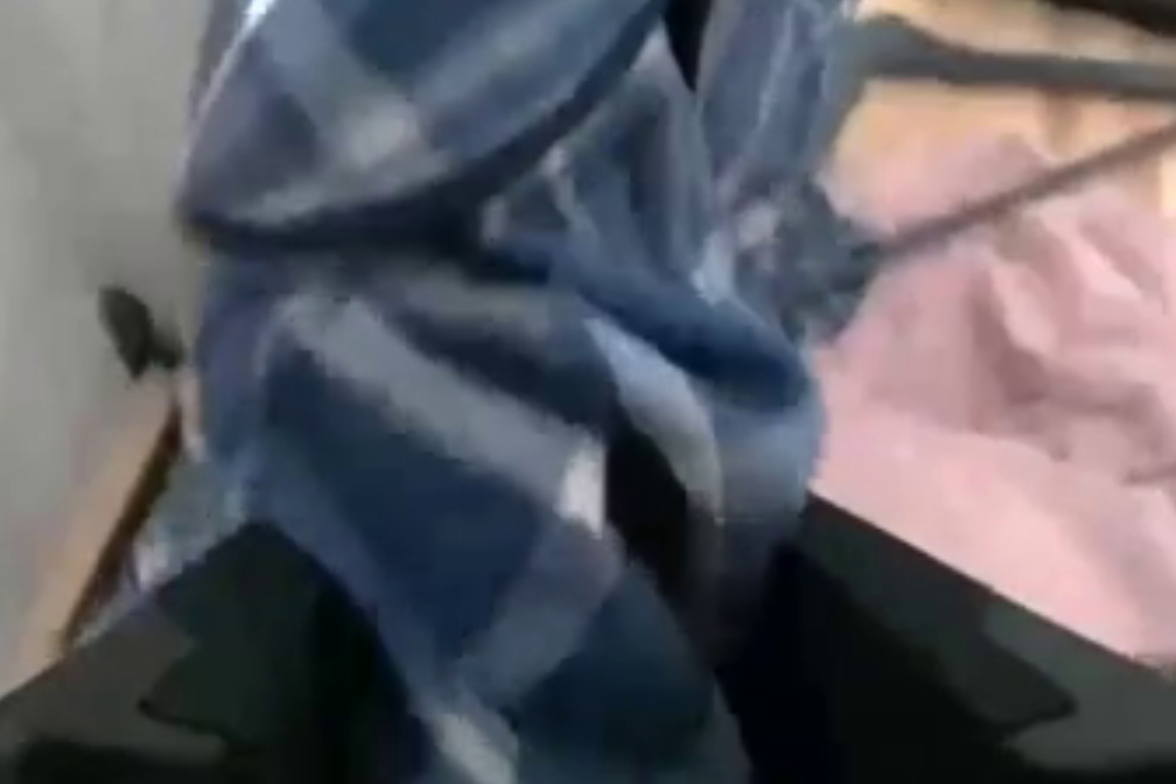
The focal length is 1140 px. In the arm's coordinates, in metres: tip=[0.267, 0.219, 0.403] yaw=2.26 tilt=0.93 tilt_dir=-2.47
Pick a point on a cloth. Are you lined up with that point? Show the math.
Cloth: at (516, 222)
Going straight down, the gripper lands at: (547, 516)
Gap right in the image ≈ -0.005 m
Gap up in the image ≈ 0.007 m
Image right, in the arm's axes = (cos(yaw), sin(yaw)) = (cos(2.26), sin(2.26)) = (-0.636, 0.772)
Image up, in the arm's axes = (-sin(yaw), cos(yaw)) = (-0.772, -0.636)
Move = gap right · image right + gap up · image up = -0.005 · (-0.636, 0.772) + 0.007 · (-0.772, -0.636) = (-0.002, -0.008) m
Target = tip + move = (0.267, 0.219) + (-0.002, -0.008) = (0.265, 0.211) m
Distance to move = √((-0.002)² + (-0.008)²) = 0.008 m
Lined up (within 0.02 m)? 0.008 < 0.02, so yes
